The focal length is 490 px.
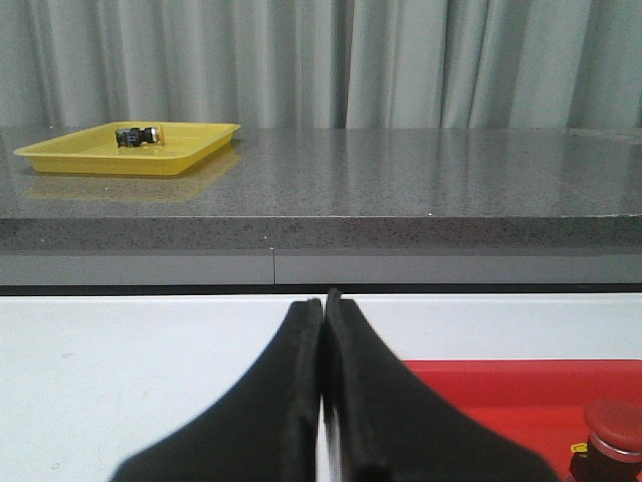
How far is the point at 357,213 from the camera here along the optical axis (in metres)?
0.551

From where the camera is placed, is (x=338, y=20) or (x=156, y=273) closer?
(x=156, y=273)

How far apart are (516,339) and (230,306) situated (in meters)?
0.299

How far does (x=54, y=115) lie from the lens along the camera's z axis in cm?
116.4

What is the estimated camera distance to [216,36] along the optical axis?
3.507 ft

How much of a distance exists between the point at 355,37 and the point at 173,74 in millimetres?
417

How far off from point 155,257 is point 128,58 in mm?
685

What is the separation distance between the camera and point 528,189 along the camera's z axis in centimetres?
63.7

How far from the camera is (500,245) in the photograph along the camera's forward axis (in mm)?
550

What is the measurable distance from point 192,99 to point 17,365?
0.770 meters

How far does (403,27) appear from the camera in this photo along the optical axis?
1049mm

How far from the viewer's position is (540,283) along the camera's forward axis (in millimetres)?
579

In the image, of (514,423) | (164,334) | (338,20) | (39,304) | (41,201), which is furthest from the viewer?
(338,20)

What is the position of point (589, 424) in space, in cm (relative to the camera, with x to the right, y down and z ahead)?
(14.9, 11.4, 27.5)

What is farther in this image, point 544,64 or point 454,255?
point 544,64

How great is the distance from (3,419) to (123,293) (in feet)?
0.701

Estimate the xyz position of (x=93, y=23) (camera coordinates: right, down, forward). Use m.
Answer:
(-0.506, -0.432, 1.101)

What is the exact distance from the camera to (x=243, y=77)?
1.103m

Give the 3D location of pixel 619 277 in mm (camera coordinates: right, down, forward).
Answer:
(345, 68, 576)

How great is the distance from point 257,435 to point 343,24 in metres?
1.093

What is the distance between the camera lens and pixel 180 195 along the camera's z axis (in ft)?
2.039

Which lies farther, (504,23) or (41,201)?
(504,23)

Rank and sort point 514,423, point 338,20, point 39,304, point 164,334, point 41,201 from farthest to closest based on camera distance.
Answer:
1. point 338,20
2. point 41,201
3. point 39,304
4. point 164,334
5. point 514,423
